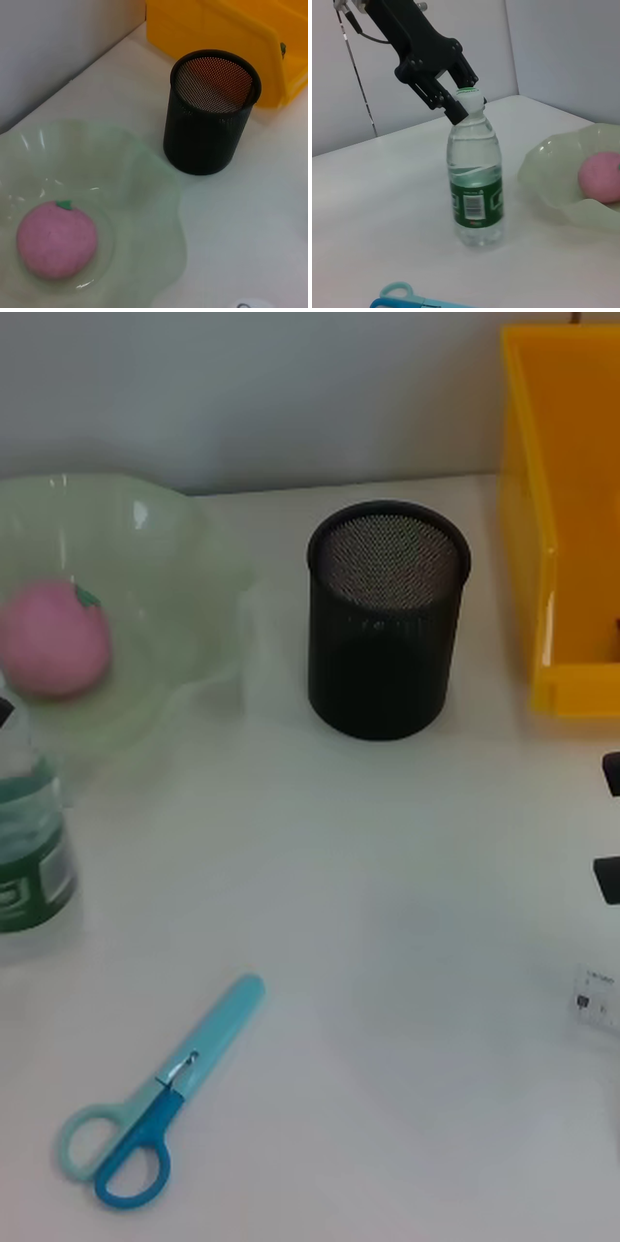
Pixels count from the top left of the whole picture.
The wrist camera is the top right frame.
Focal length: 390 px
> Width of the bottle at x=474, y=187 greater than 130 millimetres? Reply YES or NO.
NO.
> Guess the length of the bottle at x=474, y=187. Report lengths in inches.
Around 7.4 inches.
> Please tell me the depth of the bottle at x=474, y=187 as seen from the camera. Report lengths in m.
Around 0.432 metres.
